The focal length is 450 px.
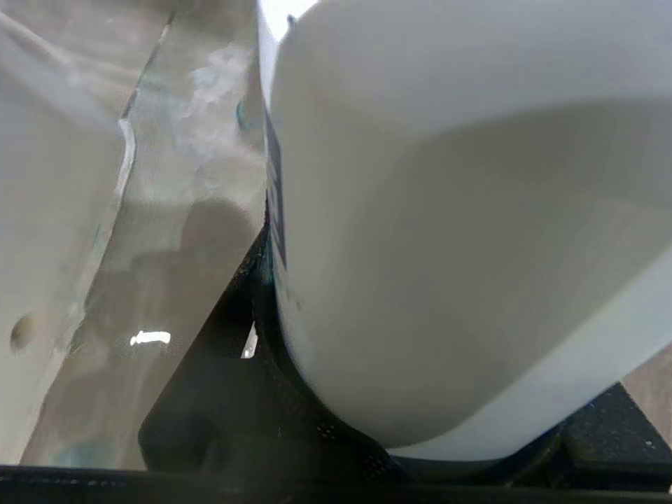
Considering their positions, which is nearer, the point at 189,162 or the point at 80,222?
the point at 80,222

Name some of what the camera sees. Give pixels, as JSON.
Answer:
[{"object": "plain white plastic bottle", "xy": [486, 244]}]

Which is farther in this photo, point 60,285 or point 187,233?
point 187,233

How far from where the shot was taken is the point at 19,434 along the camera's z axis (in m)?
0.225

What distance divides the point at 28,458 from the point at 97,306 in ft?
0.269

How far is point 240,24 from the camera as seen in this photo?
0.317 metres

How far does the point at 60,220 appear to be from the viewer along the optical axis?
227 mm

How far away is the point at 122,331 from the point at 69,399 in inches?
1.67

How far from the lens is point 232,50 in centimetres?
31.0

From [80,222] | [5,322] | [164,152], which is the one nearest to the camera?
[5,322]

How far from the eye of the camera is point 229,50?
1.017 feet

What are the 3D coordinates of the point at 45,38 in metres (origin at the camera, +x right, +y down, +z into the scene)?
(-0.187, -0.138, 0.293)

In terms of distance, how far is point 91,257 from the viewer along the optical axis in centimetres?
25.1

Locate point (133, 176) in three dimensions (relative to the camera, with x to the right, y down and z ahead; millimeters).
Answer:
(-123, -46, 278)

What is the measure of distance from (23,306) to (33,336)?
0.018 m

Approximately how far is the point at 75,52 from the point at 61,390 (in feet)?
0.689

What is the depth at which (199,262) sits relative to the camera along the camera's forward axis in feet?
0.879

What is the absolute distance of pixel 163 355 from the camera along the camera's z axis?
252mm
